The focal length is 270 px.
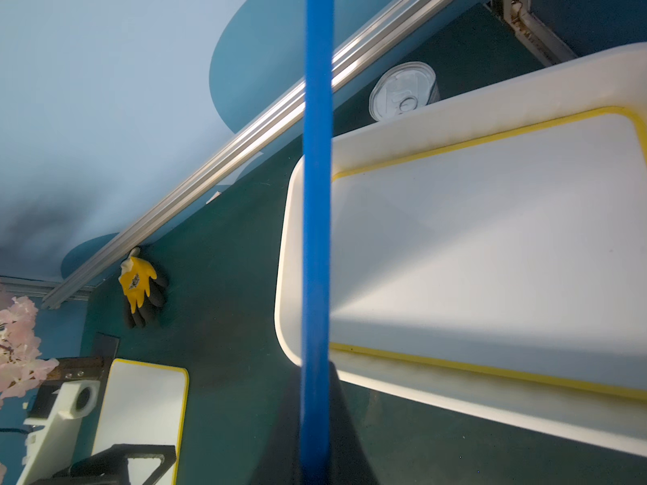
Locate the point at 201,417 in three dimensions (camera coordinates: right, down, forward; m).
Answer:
(-0.197, 0.261, 0.434)

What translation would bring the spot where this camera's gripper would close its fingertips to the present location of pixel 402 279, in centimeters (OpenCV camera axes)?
(9.2, -0.9, 21.0)

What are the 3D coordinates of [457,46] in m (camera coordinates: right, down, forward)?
(0.171, -0.237, 0.356)

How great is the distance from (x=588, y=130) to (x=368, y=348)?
0.893 ft

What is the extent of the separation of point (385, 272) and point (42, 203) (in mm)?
622

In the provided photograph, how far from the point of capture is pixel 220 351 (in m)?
0.446

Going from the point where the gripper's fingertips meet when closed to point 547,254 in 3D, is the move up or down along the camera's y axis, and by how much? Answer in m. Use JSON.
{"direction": "up", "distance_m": 0.038}

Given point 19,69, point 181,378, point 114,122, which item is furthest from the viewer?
point 181,378

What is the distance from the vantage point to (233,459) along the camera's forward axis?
0.384 m

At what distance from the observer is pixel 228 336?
44.6cm

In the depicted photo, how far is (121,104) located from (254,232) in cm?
25.9

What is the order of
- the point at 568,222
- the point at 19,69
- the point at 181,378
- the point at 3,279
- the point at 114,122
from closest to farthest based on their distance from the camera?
1. the point at 568,222
2. the point at 19,69
3. the point at 114,122
4. the point at 181,378
5. the point at 3,279

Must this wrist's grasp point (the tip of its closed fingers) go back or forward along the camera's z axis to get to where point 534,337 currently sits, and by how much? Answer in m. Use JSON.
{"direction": "forward", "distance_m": 0.146}

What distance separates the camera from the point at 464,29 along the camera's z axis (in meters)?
0.357

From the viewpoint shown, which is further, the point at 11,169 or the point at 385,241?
the point at 11,169

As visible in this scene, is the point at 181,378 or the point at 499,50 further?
the point at 181,378

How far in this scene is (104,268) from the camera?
632 millimetres

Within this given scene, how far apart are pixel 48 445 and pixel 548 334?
46.3 cm

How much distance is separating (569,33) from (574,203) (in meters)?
0.175

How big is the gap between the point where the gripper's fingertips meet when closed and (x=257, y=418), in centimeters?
34.5

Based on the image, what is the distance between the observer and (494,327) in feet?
0.850

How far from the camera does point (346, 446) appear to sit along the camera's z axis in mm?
66

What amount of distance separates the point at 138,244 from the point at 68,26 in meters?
0.466

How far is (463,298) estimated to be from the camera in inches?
10.87

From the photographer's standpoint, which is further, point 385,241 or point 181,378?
point 181,378

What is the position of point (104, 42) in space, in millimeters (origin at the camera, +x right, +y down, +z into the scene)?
(-258, -219, 290)

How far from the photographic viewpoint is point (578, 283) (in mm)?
238
